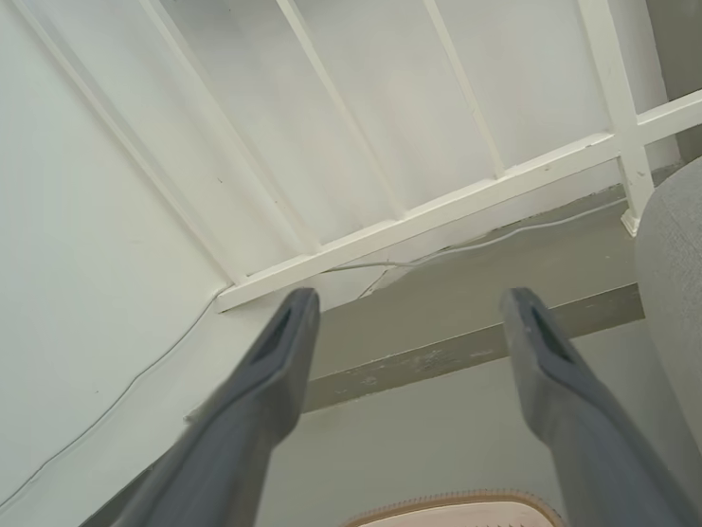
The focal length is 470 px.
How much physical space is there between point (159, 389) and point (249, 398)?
102.6cm

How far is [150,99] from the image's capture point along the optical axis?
91.2 centimetres

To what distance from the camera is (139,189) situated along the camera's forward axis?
93.1cm

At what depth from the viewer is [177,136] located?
94.1cm

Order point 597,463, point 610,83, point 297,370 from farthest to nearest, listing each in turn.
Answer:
point 610,83 > point 297,370 > point 597,463

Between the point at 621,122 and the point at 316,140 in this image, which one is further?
the point at 316,140

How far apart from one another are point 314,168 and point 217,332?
424mm

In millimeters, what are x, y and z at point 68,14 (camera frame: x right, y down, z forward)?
(-487, -432, 838)

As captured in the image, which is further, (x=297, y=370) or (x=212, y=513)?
(x=297, y=370)

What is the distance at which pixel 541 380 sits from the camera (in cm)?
8.0

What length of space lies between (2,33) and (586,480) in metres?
1.046

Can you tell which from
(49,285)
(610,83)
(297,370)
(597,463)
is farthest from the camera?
(49,285)

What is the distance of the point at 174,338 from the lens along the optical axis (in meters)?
1.000

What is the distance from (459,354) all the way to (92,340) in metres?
0.697

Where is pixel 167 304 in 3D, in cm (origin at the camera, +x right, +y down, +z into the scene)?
(-36.9, 8.5, 98.2)

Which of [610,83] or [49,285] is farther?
[49,285]

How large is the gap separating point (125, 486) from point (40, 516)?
155mm

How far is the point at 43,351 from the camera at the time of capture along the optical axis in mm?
902

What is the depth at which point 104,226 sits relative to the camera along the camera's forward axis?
2.997ft

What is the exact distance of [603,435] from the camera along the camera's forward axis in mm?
66

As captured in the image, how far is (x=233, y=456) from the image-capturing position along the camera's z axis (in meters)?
0.072

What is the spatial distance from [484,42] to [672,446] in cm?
74.6

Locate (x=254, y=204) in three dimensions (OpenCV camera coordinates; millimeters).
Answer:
(-205, -127, 1031)
